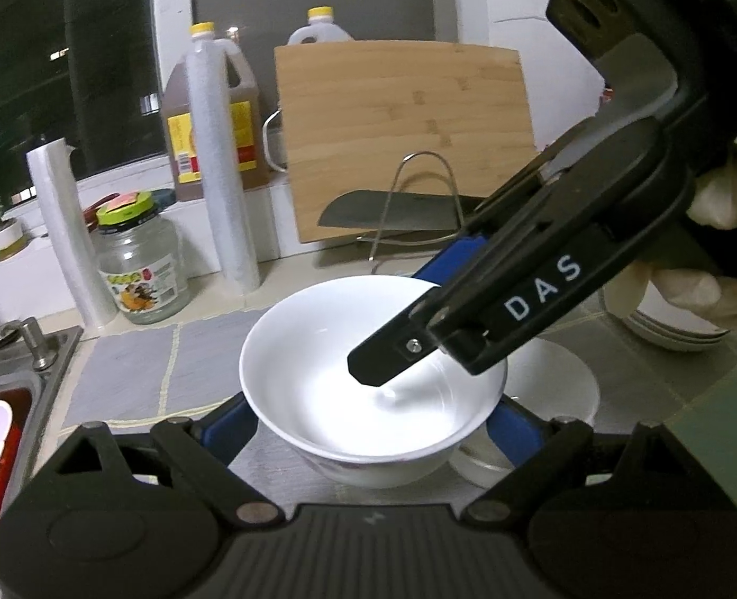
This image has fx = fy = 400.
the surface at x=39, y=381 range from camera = 34.1 centimetres
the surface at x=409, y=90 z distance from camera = 45.0 centimetres
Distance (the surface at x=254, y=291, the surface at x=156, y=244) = 13.7 centimetres
